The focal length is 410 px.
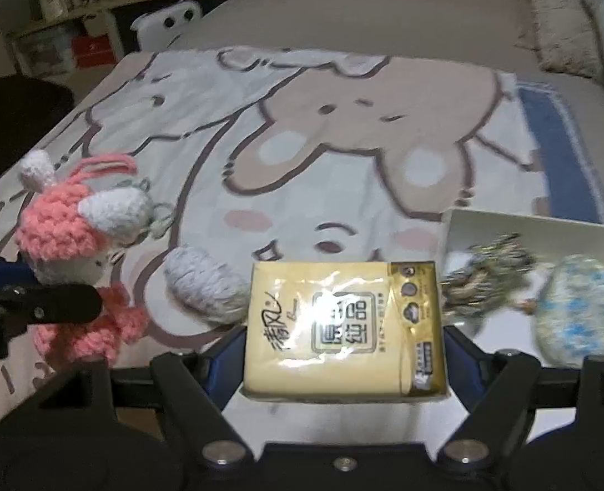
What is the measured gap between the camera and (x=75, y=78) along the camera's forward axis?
4.702 feet

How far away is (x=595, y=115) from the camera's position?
0.502 meters

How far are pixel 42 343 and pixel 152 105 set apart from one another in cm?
50.3

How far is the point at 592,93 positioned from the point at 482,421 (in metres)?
0.733

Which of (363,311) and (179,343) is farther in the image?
(179,343)

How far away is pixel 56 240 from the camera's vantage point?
0.520 ft

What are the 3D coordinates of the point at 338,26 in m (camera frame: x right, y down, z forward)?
(0.064, -0.439, 0.746)

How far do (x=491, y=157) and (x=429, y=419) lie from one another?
0.298 metres

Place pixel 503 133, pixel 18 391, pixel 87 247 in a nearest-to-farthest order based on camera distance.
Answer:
pixel 87 247 → pixel 18 391 → pixel 503 133

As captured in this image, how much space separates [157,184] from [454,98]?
396 mm

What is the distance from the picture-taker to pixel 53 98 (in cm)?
108.0

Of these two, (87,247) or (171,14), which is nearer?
(87,247)

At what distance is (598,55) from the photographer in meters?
0.546

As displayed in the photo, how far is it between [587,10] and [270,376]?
2.722 feet

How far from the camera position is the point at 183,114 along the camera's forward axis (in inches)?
22.10

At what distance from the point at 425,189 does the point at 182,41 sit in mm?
676

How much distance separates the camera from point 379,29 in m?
0.728

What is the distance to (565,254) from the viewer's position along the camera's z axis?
0.988 ft

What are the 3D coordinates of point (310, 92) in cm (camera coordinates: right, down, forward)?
(0.8, -21.6, 55.7)

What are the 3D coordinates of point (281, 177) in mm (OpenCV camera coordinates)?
(-23, -73, 443)

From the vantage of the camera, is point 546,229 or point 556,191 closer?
point 546,229

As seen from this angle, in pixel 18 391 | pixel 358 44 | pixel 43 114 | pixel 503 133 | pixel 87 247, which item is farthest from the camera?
pixel 43 114

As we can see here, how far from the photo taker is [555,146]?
419 mm
